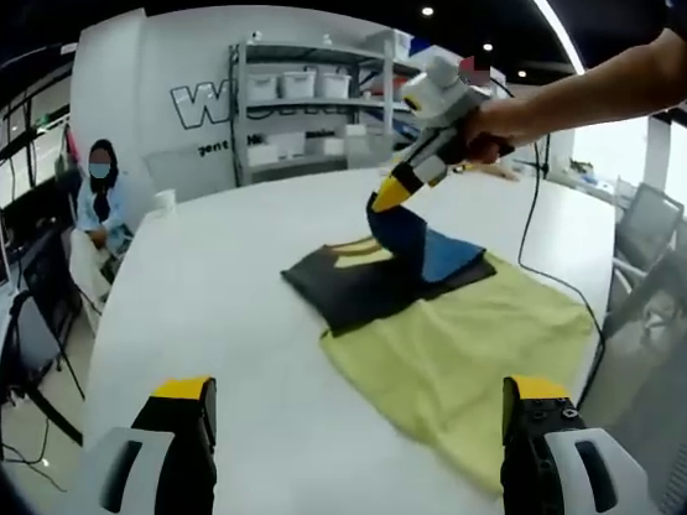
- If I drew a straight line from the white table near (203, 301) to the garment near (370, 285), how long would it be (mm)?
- around 245 millimetres
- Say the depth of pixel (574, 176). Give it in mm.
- around 2337 millimetres
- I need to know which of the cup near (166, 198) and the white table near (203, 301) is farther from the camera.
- the cup
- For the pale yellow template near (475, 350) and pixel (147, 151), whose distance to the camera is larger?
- pixel (147, 151)
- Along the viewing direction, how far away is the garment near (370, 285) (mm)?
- around 363 millimetres
